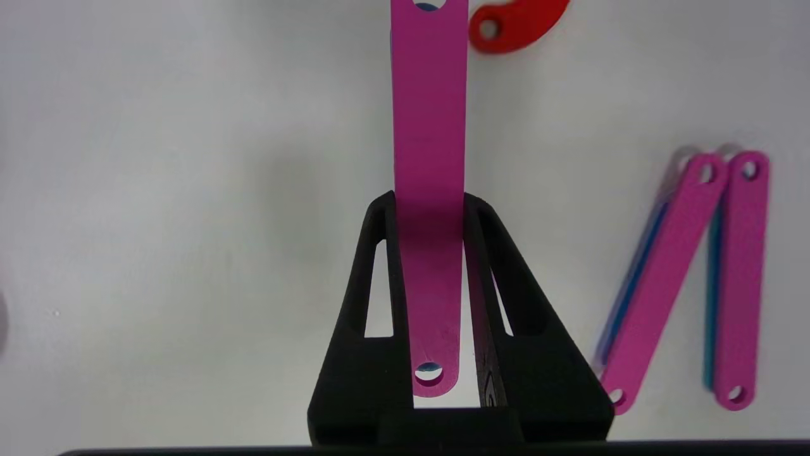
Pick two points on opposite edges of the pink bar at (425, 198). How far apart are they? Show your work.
True size ≈ 2.0 cm
Edge pixels: (395, 198), (463, 198)
Apparent size = 463 - 395 = 68 px
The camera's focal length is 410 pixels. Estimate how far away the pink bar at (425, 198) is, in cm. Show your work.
Depth = focal length · true size / apparent size = 410 · 2.0 / 68 = 12.1 cm
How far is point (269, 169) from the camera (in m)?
0.172
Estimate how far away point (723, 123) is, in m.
0.192
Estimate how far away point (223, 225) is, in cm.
17.4
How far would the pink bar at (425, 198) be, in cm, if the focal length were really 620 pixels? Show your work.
Depth = focal length · true size / apparent size = 620 · 2.0 / 68 = 18.2 cm
